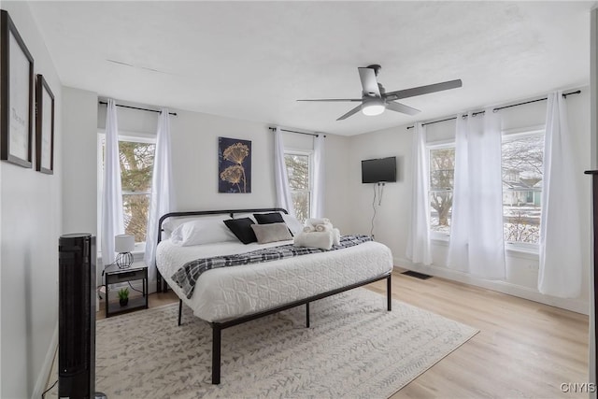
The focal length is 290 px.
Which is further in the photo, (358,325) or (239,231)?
(239,231)

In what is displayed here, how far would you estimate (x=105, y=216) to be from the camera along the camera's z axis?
11.6 ft

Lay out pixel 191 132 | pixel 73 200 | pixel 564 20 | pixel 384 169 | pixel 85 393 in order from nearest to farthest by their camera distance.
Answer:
pixel 85 393
pixel 564 20
pixel 73 200
pixel 191 132
pixel 384 169

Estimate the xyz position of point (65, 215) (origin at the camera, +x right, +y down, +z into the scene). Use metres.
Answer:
(-2.64, 0.18, 3.26)

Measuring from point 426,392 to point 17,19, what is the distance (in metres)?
3.47

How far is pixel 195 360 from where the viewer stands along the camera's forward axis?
2.37 m

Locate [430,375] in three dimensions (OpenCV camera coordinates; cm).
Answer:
(101, 135, 221)

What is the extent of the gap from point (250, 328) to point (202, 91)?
8.89ft

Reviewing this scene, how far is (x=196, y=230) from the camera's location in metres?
3.52

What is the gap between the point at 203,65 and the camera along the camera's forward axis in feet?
8.87

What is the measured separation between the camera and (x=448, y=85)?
7.84ft

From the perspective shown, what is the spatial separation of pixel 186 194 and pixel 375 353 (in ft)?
10.5

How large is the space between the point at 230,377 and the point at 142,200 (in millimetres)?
2796

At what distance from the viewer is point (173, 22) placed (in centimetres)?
201

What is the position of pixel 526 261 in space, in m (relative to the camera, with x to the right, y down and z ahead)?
(2.99, 0.81, 3.78)

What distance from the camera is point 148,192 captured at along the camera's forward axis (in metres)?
3.99

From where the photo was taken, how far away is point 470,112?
4176mm

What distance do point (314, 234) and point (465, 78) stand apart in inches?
89.8

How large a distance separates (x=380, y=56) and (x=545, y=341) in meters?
3.05

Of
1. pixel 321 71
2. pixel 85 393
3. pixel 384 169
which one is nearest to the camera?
pixel 85 393

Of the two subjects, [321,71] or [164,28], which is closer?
[164,28]

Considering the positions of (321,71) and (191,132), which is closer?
(321,71)

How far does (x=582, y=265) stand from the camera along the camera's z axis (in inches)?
130
